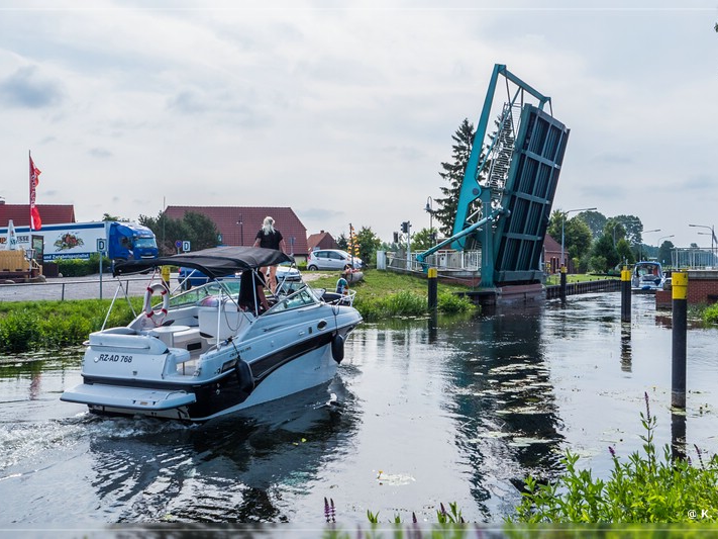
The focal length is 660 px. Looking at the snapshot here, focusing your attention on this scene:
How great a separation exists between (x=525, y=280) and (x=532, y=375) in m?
21.7

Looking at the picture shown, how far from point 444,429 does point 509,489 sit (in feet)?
7.00

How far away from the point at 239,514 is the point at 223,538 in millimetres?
3412

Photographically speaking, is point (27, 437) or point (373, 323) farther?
point (373, 323)

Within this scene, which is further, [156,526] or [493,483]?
[493,483]

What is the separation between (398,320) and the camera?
69.1 ft

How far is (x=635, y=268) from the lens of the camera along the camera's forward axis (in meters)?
39.1

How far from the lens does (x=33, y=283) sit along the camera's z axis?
78.1ft

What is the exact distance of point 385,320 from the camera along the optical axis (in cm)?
2116

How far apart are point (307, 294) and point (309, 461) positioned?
3.86m

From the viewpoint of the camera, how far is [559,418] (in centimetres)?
803

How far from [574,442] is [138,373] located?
193 inches

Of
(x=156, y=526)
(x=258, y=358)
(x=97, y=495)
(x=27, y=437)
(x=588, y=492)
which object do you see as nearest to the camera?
(x=156, y=526)

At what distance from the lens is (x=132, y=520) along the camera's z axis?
4.92 metres

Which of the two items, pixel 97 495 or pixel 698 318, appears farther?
pixel 698 318

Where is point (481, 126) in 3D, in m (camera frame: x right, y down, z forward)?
(4.99, -5.81, 26.71)

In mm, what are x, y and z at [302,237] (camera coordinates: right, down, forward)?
(-3733, -2138, 43435)

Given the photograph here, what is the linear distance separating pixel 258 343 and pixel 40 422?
8.67 ft

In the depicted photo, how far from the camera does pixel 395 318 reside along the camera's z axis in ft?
71.4

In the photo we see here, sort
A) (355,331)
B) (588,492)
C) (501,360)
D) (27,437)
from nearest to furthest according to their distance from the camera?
(588,492) < (27,437) < (501,360) < (355,331)

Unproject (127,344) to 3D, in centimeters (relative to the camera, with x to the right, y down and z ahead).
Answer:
(-270, 87, 771)

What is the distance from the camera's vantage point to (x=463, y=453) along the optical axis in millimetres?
6618

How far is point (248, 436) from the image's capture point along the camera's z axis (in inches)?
288
